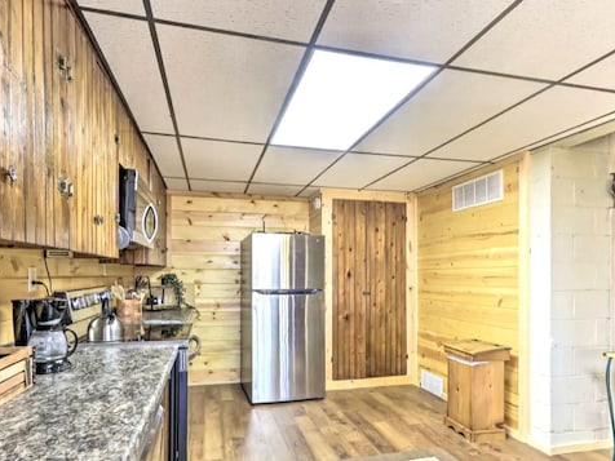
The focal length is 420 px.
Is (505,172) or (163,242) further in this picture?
(163,242)

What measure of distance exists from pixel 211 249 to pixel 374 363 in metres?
2.23

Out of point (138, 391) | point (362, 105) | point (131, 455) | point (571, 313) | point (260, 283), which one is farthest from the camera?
point (260, 283)

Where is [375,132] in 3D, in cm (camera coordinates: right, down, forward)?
(43, -62, 262)

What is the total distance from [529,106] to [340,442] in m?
2.57

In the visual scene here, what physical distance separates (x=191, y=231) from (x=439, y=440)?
3.21m

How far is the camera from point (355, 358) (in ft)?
15.0

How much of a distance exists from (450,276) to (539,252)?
3.74 feet

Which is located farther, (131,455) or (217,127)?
(217,127)

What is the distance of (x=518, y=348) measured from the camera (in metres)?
3.15

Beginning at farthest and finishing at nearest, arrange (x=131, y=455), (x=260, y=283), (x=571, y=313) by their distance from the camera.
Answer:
(x=260, y=283) → (x=571, y=313) → (x=131, y=455)

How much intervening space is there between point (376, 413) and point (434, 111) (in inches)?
106

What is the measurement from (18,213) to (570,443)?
352cm

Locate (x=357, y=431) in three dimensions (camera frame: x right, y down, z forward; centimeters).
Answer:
(39, 159, 327)

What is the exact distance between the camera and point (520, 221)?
320 cm

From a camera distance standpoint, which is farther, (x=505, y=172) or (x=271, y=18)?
(x=505, y=172)

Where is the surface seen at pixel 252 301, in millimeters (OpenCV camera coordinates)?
(-542, 702, 4104)

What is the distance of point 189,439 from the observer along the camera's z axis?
310cm

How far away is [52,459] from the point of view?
0.86m

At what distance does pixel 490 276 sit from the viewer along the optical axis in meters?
3.49

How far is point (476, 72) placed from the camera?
1.82 m

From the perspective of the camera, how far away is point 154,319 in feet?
10.9

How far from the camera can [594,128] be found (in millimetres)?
2564
